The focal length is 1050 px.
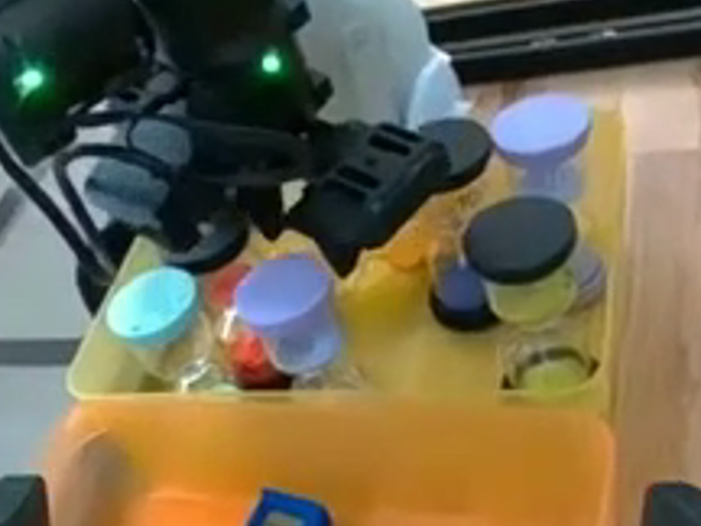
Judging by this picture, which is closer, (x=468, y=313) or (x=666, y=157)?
(x=468, y=313)

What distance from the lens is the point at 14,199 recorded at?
8.260 feet

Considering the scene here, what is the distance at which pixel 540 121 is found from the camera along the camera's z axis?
493 millimetres

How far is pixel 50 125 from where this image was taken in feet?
1.331

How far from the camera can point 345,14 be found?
571mm

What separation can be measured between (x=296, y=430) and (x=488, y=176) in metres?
0.149

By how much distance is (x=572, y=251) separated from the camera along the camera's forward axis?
0.429 meters

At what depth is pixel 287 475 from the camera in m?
0.484

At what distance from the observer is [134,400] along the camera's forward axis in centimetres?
47.9

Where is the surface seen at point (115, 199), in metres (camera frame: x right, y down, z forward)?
(-0.100, -0.026, 0.443)

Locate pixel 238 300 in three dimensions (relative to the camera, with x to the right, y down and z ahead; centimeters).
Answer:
(-4.9, 1.6, 45.3)

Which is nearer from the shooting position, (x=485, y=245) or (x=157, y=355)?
(x=485, y=245)

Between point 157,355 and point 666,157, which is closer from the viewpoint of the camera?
point 157,355

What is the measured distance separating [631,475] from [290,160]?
0.199 metres

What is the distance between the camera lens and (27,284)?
7.313ft

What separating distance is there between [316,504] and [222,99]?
181mm

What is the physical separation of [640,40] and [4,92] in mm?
424

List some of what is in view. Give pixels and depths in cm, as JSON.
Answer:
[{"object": "lavender-capped roll", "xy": [537, 144], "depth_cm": 48.1}]
